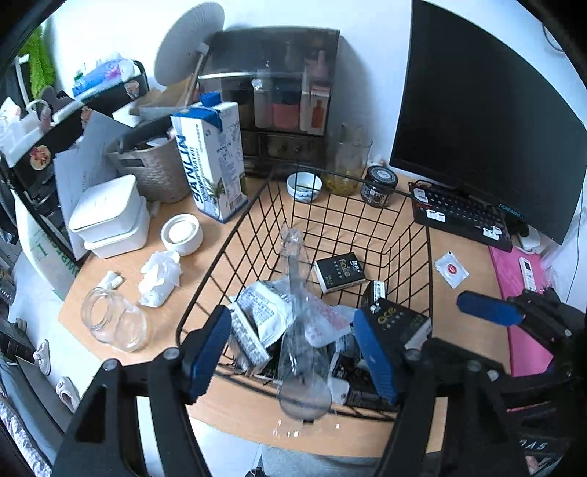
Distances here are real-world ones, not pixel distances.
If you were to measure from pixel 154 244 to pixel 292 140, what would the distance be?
30.2 cm

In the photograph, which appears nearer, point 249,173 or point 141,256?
point 141,256

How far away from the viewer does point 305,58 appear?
258mm

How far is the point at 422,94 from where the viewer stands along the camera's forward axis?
0.809ft

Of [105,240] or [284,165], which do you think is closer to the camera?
[105,240]

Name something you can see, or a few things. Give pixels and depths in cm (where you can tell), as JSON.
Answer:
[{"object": "dark organiser cabinet", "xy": [279, 95], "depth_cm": 30.6}, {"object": "clear plastic bottle", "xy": [299, 341]}, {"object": "wooden desk", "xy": [466, 257], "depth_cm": 35.4}]

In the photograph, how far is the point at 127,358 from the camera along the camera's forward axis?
0.21 meters

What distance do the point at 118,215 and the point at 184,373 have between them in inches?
12.28

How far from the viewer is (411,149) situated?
0.32m

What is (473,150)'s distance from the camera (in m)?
0.27

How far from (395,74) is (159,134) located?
432mm

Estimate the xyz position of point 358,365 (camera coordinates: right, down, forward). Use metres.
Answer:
(0.055, 0.106, 0.178)

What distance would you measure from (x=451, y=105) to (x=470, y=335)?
14.51 inches

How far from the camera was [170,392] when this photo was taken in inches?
2.04

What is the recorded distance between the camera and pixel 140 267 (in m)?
0.30

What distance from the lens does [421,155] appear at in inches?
12.63

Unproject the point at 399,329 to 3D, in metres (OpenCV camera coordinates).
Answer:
(0.081, 0.065, 0.158)
